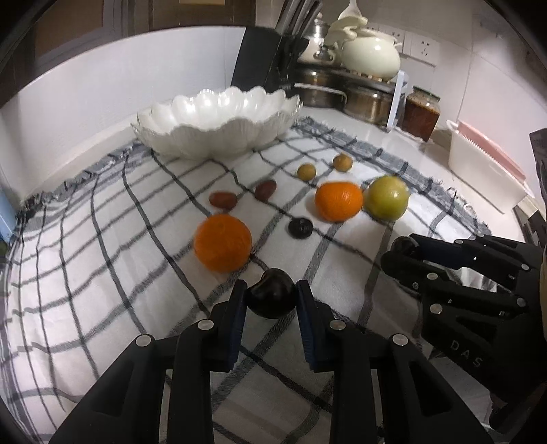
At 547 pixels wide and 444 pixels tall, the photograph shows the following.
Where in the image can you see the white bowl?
(218, 126)

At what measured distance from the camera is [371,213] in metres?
0.209

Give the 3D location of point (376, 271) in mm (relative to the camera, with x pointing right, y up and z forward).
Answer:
(90, -33, 162)

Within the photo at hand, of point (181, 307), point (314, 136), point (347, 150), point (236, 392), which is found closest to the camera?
point (236, 392)

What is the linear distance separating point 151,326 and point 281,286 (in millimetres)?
103

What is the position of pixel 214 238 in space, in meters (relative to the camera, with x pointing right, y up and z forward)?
(-0.040, -0.005, 0.144)

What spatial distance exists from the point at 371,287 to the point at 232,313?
0.119 meters

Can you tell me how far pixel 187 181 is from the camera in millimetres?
244

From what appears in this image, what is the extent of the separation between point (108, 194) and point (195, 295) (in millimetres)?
222

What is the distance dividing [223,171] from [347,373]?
25.7 cm

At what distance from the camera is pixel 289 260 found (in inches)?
6.70

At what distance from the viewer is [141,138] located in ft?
0.780

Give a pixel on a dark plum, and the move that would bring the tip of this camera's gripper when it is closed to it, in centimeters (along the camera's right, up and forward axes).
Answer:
(271, 298), offset (0.1, 0.0, -2.5)

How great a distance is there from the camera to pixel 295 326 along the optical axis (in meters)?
0.133

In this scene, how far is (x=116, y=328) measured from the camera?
0.119 m

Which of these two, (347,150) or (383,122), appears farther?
(383,122)

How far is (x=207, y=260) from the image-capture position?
143 millimetres

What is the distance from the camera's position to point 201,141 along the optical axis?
223 mm

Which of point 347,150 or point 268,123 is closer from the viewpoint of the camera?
point 268,123
